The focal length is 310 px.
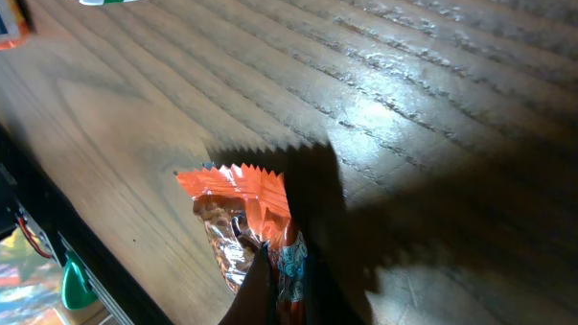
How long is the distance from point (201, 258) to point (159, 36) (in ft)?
0.337

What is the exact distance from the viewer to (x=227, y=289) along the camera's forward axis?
0.150 metres

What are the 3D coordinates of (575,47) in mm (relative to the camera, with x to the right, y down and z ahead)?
(39, -16, 43)

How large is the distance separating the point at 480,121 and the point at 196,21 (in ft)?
0.244

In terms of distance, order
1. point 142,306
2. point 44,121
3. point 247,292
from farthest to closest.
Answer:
point 142,306, point 44,121, point 247,292

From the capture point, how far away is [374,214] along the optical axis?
0.076 m

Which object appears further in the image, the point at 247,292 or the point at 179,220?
the point at 179,220

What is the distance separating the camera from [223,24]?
80mm

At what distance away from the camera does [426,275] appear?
7.4cm

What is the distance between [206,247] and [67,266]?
0.785ft

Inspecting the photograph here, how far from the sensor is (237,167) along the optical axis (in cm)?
9.5

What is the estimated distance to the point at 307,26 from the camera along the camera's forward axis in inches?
2.58

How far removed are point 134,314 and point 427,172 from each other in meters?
0.272

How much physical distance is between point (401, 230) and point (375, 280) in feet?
0.067

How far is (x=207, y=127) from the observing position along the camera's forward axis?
0.103 meters

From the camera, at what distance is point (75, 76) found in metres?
0.156

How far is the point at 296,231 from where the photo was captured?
0.087 m

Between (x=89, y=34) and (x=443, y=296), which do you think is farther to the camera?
(x=89, y=34)

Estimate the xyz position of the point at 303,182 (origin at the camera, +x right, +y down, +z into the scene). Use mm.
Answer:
(4, 6, 86)

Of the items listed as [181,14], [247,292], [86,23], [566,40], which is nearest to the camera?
[566,40]

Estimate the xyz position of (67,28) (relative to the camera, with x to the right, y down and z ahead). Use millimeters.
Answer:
(-101, -61, 138)

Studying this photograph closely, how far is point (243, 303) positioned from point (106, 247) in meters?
0.268

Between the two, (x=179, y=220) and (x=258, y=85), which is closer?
(x=258, y=85)
